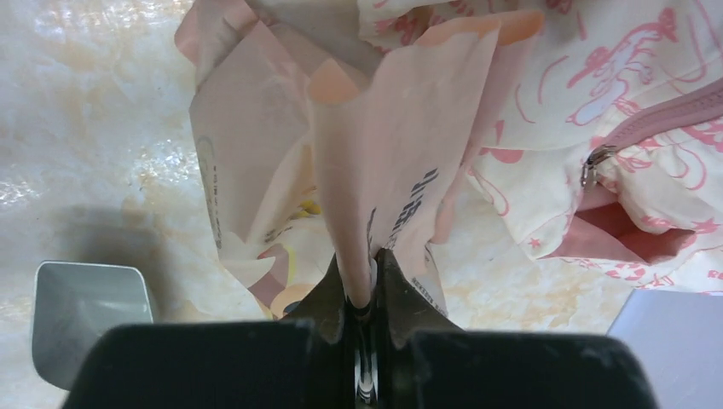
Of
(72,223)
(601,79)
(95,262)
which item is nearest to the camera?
(601,79)

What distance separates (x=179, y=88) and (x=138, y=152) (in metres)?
0.050

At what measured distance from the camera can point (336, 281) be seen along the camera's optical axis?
10.3cm

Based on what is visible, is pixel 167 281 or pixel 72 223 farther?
pixel 167 281

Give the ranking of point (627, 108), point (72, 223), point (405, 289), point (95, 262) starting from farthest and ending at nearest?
point (95, 262), point (72, 223), point (627, 108), point (405, 289)

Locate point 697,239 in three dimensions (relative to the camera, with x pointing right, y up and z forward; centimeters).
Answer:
(25.4, -2.6, 28.0)

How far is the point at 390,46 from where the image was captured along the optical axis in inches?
7.50

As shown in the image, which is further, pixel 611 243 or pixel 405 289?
pixel 611 243

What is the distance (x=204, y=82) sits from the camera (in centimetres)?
18.9

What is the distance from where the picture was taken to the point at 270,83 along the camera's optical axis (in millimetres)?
149

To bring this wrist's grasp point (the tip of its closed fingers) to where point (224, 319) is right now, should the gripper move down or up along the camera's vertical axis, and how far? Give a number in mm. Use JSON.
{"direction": "down", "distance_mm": 81}

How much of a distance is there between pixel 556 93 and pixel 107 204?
0.262 meters

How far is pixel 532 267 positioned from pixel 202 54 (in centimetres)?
33.0

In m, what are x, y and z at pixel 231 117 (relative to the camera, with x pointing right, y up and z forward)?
(-0.059, 0.038, 0.160)

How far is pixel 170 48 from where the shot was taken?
0.185 metres

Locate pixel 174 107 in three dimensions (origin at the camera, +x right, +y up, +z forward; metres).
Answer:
(-0.107, 0.054, 0.203)

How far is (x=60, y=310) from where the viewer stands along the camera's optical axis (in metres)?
0.256

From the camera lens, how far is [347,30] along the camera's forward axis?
0.637ft

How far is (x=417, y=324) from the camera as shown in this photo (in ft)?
0.248

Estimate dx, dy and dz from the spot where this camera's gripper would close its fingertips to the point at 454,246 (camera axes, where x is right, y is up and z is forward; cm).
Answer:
(7.4, -1.7, 16.8)

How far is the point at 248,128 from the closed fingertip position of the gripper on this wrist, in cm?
7.2

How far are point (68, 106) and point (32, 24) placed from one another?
39 millimetres

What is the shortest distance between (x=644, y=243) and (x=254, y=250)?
9.48 inches

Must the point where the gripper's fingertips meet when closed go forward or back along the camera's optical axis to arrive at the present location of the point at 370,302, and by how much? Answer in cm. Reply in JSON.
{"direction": "back", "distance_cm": 5.6}

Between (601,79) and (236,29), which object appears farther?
(236,29)

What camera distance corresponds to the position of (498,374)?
0.041 m

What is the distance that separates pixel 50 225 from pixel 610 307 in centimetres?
54.5
